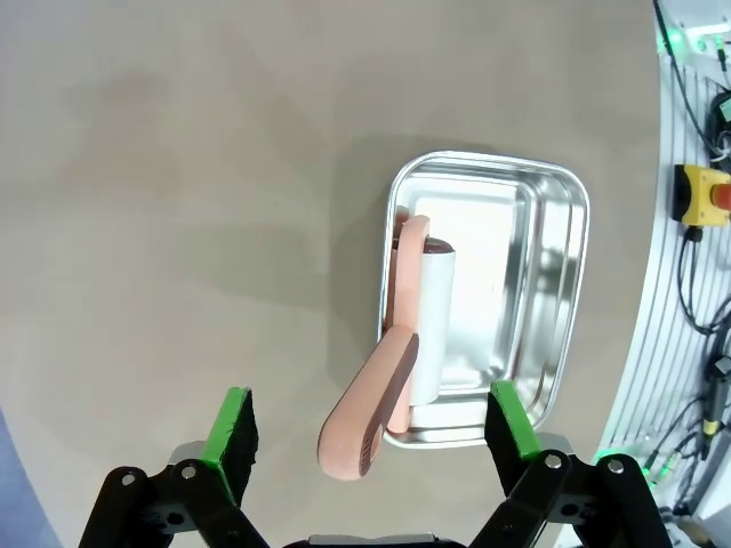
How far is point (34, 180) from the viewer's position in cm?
23.4

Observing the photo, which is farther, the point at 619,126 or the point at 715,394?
the point at 715,394

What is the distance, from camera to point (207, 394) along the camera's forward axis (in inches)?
11.45

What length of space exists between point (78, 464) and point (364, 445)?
1.097ft

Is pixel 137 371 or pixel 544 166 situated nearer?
pixel 544 166

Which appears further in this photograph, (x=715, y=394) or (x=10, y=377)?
(x=715, y=394)

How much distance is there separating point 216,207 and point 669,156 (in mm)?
557

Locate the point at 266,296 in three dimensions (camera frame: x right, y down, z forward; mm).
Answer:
(-67, 11, 277)

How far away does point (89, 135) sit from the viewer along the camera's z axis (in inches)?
9.18

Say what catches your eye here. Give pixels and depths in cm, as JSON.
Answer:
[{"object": "white roll", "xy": [432, 324], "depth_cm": 24.6}, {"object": "table", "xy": [173, 228], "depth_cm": 25.8}, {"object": "pink handle", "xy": [366, 422], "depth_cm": 13.6}, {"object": "steel pan", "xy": [538, 296], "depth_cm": 28.0}]

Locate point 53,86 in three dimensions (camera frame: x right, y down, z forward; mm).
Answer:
(-229, -143, 218)

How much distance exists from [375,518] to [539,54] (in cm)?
41.3

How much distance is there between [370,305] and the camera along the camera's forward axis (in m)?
0.287

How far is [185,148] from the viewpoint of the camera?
246mm

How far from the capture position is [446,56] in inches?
9.78

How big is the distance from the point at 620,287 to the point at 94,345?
0.431 m

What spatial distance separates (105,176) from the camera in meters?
0.243

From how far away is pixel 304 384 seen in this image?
0.297 metres
